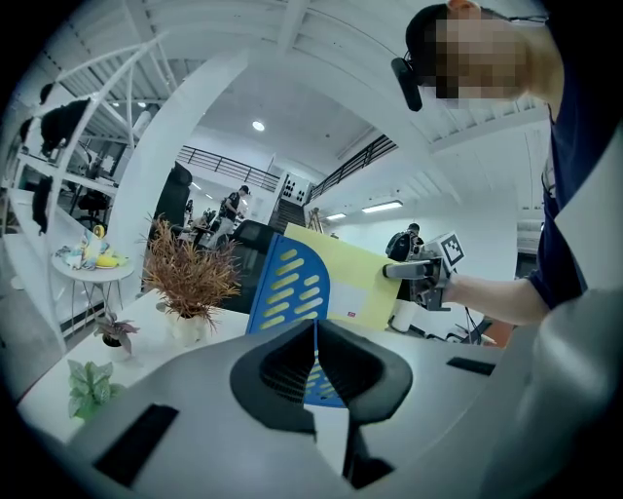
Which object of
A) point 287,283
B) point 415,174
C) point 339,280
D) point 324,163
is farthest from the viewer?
point 324,163

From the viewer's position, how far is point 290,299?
21.5 centimetres

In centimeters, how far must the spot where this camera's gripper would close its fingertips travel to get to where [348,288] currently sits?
14.3

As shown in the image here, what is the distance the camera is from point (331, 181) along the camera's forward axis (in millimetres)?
4701

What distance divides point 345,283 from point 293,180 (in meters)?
7.645

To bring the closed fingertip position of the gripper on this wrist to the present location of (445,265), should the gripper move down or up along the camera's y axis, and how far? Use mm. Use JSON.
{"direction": "up", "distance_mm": 24}

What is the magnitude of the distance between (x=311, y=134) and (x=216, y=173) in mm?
4246

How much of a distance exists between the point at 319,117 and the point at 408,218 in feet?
15.167

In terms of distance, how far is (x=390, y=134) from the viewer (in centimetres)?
132.8

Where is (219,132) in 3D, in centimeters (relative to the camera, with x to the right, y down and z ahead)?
(-405.1, -512.2, 478.6)

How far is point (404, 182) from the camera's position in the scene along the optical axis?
2353 millimetres

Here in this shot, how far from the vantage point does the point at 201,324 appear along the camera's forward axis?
265mm

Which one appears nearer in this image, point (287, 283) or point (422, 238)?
point (287, 283)

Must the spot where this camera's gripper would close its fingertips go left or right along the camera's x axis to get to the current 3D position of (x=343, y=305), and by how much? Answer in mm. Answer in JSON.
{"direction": "right", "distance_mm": 45}

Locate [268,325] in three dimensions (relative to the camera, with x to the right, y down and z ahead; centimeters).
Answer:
(-7.0, 12.1, 21.4)

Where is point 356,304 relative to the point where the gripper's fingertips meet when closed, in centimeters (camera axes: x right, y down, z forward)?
(7.0, 4.4, 13.3)

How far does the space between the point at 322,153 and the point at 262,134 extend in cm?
277.0

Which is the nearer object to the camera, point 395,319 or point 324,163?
point 395,319

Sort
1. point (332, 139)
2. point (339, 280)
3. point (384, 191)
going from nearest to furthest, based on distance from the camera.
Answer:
point (339, 280) < point (384, 191) < point (332, 139)

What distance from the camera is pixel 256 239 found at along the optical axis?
0.898 meters

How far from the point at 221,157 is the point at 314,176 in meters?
4.310

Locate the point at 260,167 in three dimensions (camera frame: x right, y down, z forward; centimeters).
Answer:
(-231.2, -366.2, 588.1)

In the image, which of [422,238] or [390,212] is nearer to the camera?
[422,238]

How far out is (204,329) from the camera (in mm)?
283

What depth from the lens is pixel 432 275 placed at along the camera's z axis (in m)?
0.222

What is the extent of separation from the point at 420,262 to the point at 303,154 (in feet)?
23.671

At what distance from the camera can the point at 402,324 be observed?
6.392ft
